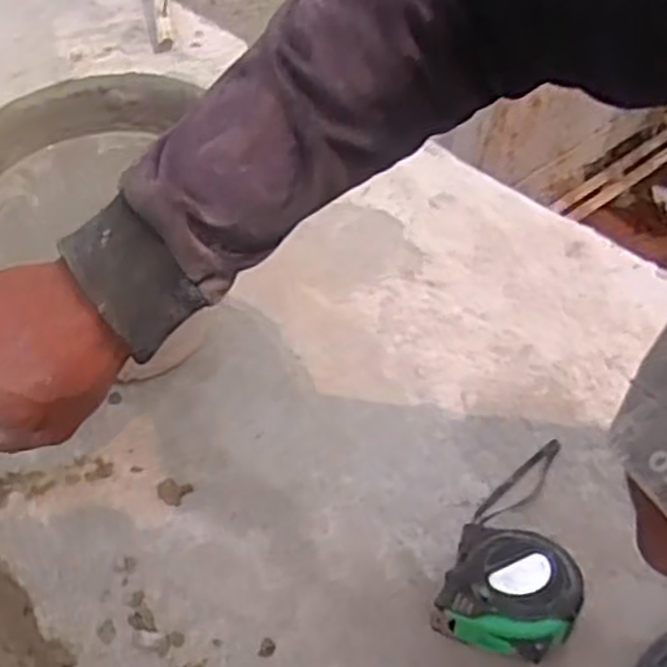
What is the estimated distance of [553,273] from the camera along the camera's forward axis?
76.4 cm

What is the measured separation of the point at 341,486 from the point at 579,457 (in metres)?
0.18

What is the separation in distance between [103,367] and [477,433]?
0.36 metres

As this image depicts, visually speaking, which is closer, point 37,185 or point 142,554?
point 142,554

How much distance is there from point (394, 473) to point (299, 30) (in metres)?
0.35

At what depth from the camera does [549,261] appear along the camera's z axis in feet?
2.54

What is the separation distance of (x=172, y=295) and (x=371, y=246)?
1.455ft

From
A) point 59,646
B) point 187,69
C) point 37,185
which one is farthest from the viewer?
point 187,69

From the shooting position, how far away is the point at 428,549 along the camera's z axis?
583 mm

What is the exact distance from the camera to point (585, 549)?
592 millimetres

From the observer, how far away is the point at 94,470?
0.60m

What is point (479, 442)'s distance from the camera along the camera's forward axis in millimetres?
643

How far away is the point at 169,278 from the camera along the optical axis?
1.190ft

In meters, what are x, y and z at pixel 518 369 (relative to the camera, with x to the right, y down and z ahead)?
(0.144, 0.031, 0.694)

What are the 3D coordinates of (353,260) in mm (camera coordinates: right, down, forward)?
(15, -66, 780)

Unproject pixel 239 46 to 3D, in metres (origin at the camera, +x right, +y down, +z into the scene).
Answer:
(-0.117, -0.346, 1.012)

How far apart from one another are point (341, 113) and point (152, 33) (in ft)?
2.41

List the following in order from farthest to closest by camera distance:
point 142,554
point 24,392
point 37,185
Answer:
point 37,185, point 142,554, point 24,392

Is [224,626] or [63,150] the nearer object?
[224,626]

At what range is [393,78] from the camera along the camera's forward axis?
0.36m

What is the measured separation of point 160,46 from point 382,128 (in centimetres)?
70.8

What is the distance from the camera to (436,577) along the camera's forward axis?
567mm

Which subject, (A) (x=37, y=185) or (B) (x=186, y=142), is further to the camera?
(A) (x=37, y=185)
